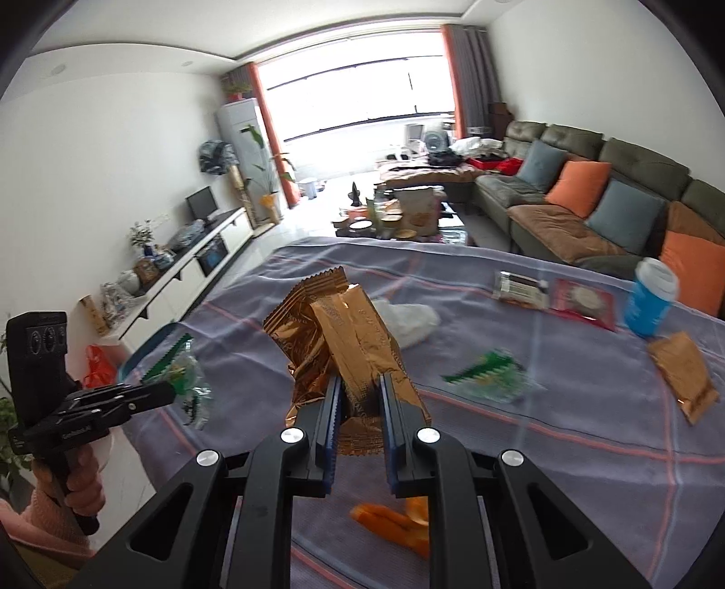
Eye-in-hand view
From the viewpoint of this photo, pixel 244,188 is 287.9 centimeters away.
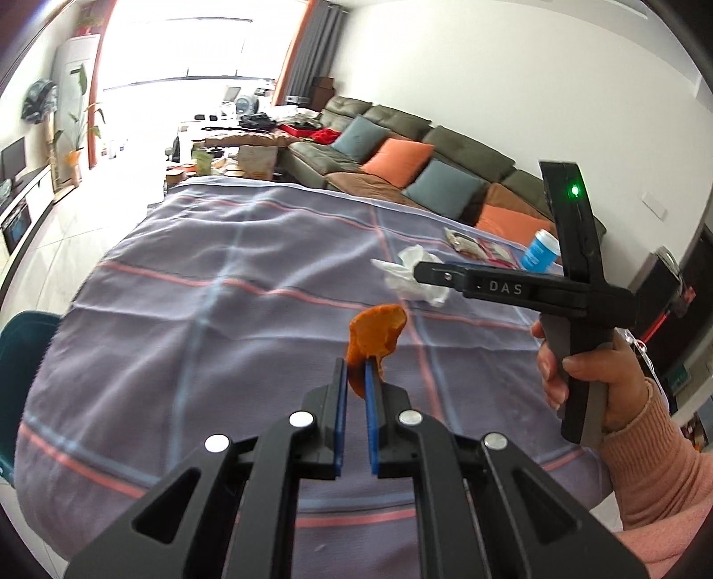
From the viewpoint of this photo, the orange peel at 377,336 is 11.6 centimeters away.
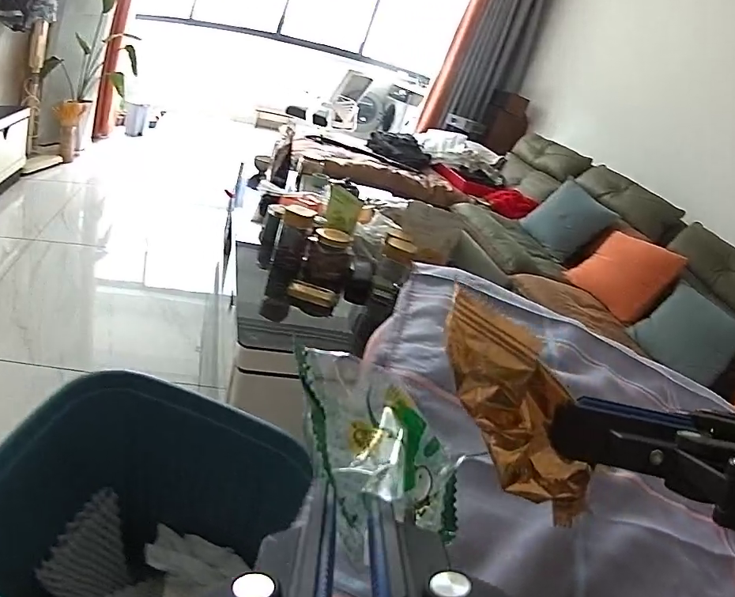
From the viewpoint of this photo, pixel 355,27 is 439.4 centimeters away.
